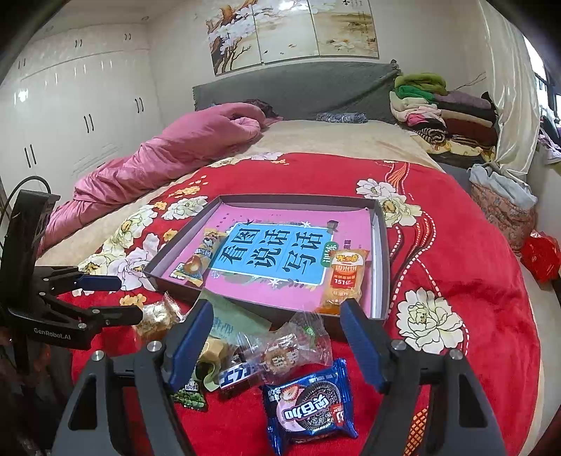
Give a pixel on the tray, and its distance along the optical axis in inches.

(380, 245), 10.3 inches

Any bedspread in view? (yes/no)

Yes

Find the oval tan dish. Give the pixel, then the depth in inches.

Not found

